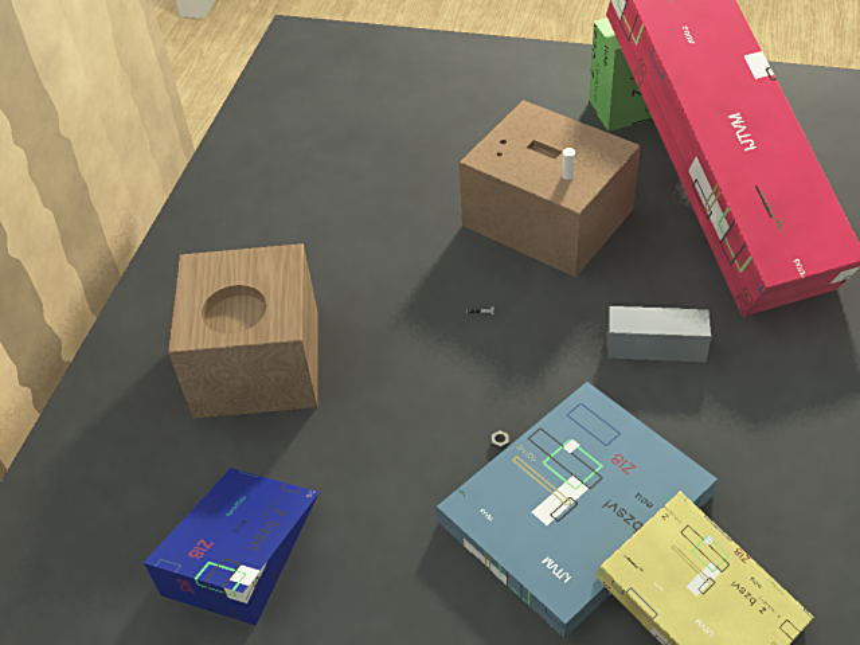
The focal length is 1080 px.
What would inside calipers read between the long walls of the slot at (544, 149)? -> 1.0 cm.
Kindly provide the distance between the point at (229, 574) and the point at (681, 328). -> 30.1 cm.
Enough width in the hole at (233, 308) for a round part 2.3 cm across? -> Yes.
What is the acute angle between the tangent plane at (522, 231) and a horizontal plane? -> 90°.
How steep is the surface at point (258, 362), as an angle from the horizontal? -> 90°.
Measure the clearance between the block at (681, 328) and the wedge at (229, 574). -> 19.6 cm.
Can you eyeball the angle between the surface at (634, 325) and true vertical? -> 89°.
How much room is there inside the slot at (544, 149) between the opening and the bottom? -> 0.5 cm.
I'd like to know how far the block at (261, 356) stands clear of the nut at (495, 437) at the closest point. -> 10.9 cm.
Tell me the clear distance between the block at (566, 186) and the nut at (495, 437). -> 13.7 cm.
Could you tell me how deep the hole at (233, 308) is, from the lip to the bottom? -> 0.9 cm.
